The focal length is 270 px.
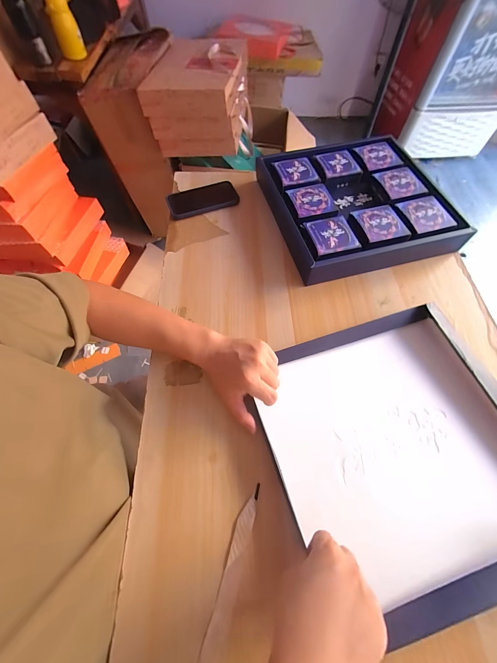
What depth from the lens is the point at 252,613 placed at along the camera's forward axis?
0.308m

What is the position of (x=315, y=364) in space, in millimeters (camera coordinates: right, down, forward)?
(110, 55, 447)

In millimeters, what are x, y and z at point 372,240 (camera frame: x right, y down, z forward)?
(235, -173, 516)

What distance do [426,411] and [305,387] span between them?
0.184 metres

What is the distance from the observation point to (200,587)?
31.4 cm

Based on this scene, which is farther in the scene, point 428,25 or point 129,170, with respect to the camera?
point 428,25

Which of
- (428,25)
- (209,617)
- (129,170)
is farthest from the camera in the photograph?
(428,25)

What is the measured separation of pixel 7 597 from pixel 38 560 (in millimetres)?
27

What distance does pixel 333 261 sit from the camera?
49.3 cm

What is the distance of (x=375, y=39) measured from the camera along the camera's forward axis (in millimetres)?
1676

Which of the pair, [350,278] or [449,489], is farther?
[350,278]

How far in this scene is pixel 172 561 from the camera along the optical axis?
0.327 meters

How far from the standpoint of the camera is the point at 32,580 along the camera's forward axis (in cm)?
20.1

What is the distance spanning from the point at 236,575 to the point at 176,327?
1.058 ft

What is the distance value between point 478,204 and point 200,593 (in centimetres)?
264.1

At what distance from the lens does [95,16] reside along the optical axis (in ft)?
3.404

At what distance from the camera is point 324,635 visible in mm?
213

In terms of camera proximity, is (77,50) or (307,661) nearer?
(307,661)

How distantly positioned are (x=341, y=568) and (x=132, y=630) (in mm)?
249

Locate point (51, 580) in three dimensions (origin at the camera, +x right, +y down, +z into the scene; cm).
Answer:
(-15.4, 19.4, 21.2)

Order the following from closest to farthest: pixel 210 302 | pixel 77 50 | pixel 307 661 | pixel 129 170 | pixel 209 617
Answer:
pixel 307 661 → pixel 209 617 → pixel 210 302 → pixel 77 50 → pixel 129 170

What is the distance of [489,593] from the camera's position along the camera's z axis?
29.8 centimetres

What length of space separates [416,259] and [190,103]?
0.942 meters
